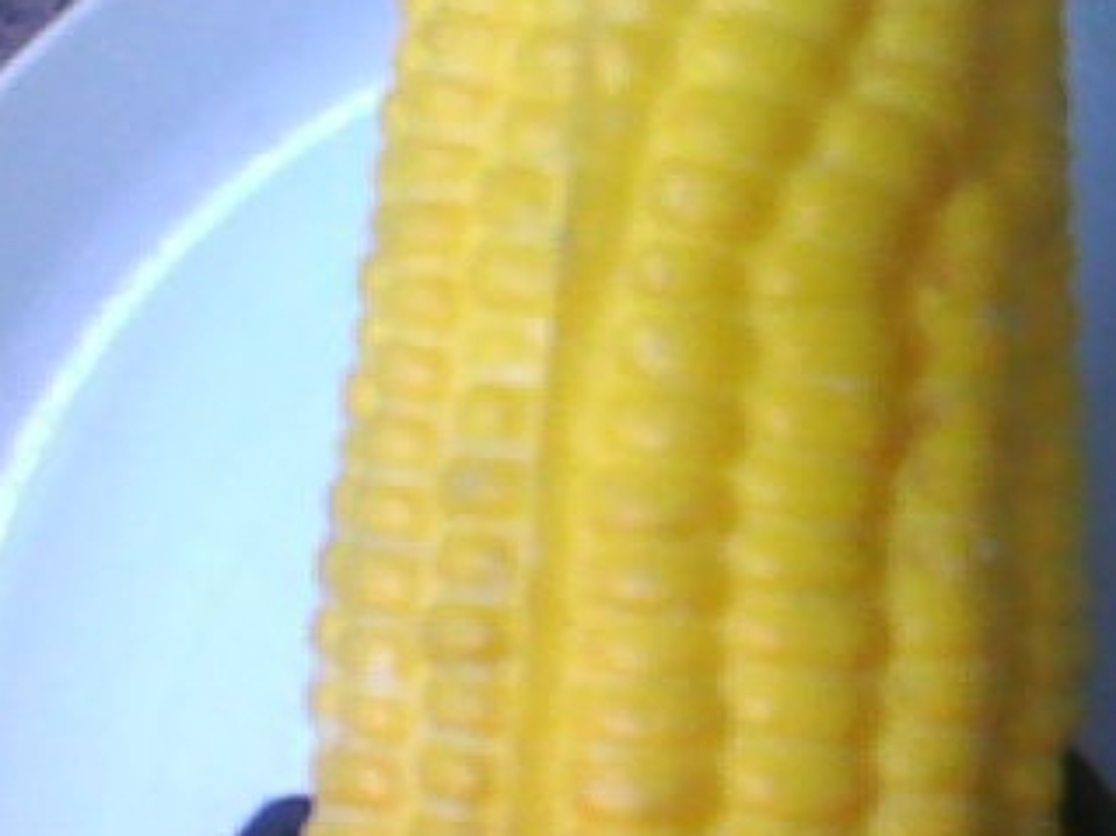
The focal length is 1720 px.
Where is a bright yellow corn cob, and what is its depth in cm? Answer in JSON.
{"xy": [704, 610], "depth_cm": 9.4}
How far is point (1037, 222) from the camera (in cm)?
10.8
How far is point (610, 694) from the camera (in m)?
0.093
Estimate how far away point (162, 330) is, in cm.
17.1
